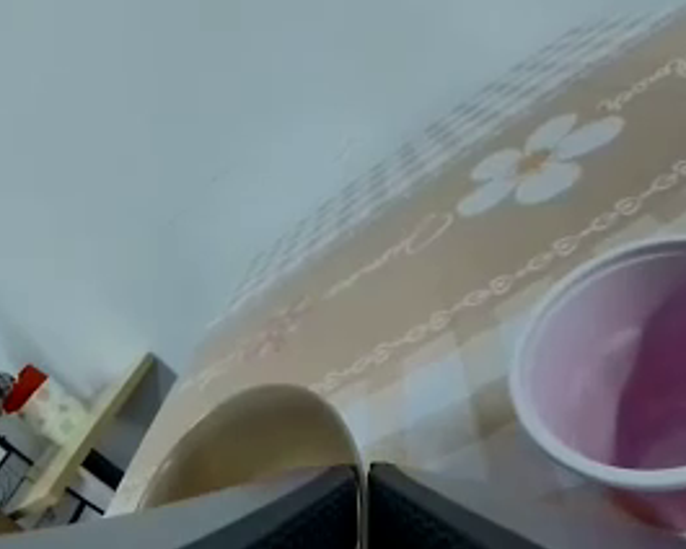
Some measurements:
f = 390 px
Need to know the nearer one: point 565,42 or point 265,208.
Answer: Point 565,42.
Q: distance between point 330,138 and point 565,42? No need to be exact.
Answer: Around 22 in.
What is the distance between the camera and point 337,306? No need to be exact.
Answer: Around 16 in.
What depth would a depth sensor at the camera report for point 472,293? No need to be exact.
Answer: Around 11 in.
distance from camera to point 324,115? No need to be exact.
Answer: Around 35 in.
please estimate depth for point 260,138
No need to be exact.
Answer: Around 36 in.
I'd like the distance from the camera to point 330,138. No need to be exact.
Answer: Around 36 in.
